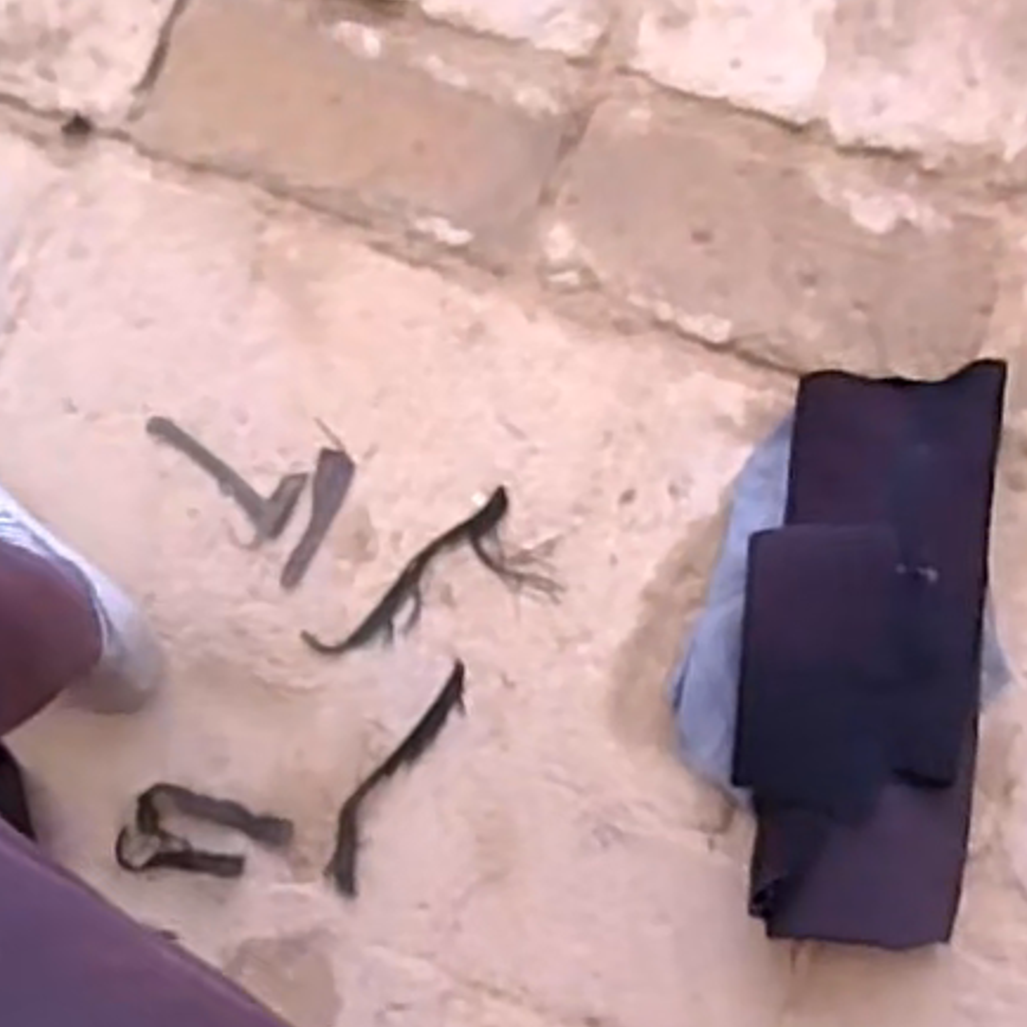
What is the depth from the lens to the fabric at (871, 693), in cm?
74.3
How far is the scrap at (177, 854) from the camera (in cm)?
80.9
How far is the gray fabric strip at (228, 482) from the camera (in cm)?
81.3
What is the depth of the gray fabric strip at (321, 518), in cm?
80.5
